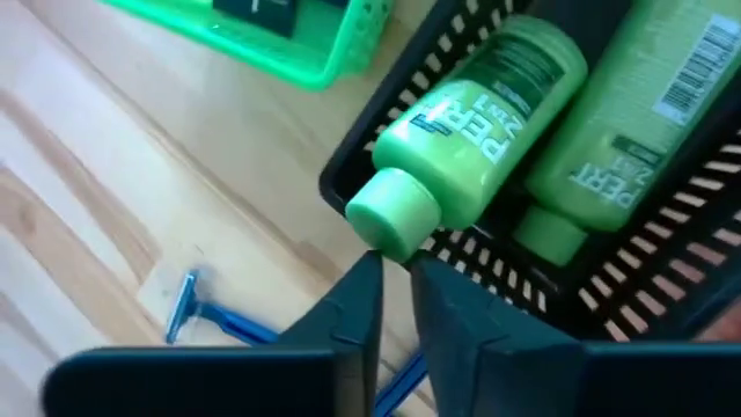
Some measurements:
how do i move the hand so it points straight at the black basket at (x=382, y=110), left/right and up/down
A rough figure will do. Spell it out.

Left one centimetre / up four centimetres

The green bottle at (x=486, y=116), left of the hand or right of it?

Right

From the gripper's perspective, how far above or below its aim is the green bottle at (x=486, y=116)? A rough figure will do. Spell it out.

Up four centimetres

